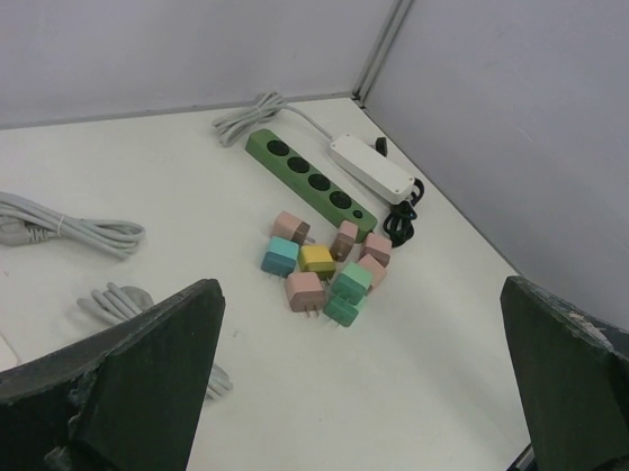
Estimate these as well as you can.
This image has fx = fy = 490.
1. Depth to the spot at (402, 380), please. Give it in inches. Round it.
about 24 in
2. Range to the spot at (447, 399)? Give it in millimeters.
about 609 mm
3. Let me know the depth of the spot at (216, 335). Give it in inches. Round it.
about 6 in
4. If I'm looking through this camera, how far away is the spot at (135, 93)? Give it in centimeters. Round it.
about 77 cm
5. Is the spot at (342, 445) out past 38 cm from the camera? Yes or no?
yes
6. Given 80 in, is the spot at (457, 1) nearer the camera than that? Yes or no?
yes
